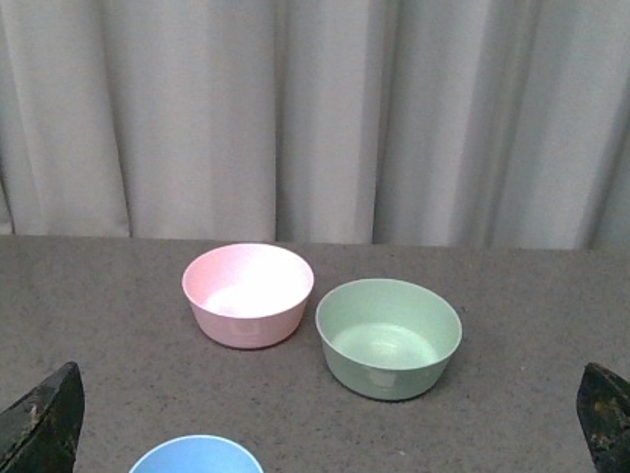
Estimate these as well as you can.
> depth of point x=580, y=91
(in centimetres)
64.3 centimetres
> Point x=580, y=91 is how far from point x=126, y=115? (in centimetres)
47.7 centimetres
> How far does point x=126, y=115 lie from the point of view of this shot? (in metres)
0.639 metres
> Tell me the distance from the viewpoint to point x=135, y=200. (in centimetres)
69.6 centimetres
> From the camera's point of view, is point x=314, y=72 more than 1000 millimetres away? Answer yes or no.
no
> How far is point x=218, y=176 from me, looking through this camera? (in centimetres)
65.3 centimetres
